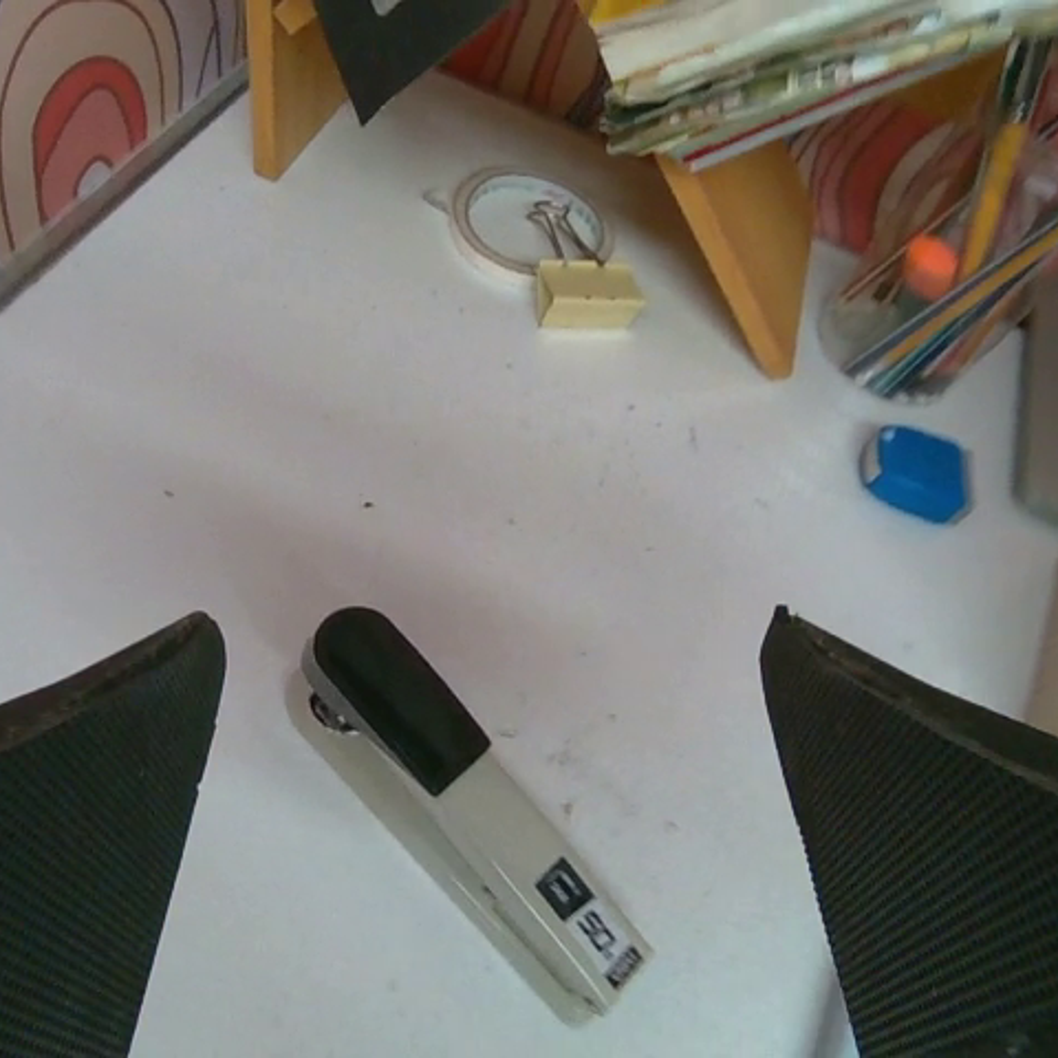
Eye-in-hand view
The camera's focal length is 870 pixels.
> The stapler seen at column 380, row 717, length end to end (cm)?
About 14 cm.
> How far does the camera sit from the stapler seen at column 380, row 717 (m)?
Roughly 0.26 m.
